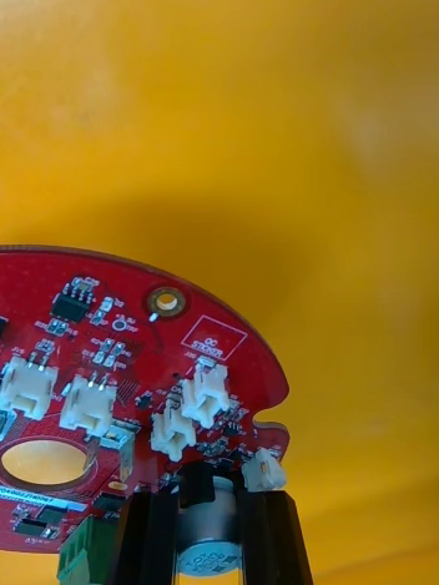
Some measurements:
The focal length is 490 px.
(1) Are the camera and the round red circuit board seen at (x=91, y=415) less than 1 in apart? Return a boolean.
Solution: False
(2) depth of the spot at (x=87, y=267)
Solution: 3.1 in.
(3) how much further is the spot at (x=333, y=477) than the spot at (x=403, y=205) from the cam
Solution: 1.9 in.
